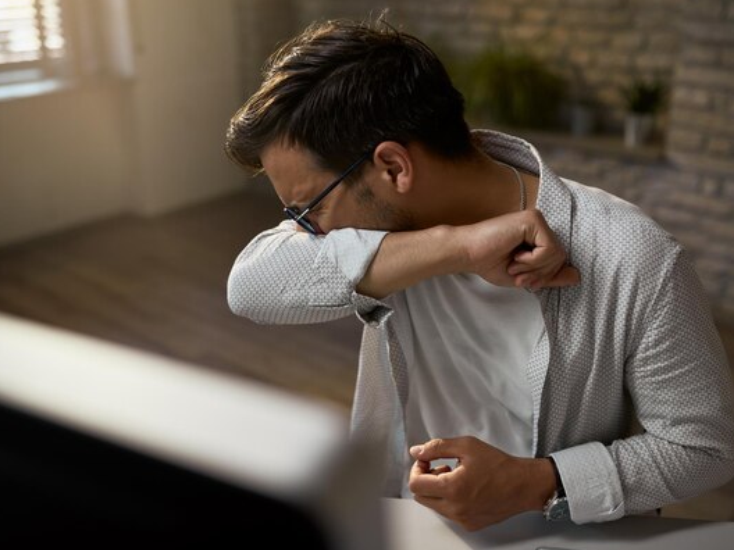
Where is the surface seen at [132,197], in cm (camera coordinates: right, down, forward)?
(-131, -43, 483)

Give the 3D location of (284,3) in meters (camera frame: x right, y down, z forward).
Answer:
(-0.48, -1.58, 5.00)

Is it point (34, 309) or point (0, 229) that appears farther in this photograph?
point (0, 229)

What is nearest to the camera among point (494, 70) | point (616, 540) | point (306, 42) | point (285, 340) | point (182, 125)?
point (616, 540)

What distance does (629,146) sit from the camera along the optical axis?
3.63 m

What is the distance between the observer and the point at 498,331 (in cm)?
113

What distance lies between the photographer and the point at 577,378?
103cm

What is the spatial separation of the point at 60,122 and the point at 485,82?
219 centimetres

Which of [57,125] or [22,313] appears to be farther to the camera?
[57,125]

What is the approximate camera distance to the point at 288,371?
3.07m

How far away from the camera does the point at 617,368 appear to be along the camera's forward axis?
3.33 ft

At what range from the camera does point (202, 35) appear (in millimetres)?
4844

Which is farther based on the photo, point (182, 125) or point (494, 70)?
point (182, 125)

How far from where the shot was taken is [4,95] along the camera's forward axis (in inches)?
163

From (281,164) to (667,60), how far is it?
10.5 ft

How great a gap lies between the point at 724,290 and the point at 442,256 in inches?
108

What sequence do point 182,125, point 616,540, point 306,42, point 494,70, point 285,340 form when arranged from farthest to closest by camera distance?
point 182,125
point 494,70
point 285,340
point 306,42
point 616,540

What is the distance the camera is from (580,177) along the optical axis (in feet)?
12.5

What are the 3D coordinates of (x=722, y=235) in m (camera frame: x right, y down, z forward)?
(1.39, -0.16, 3.35)

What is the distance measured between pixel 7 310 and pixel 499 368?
116 inches

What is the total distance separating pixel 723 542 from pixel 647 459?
11 cm

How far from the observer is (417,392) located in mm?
1236

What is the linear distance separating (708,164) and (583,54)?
1.01 metres
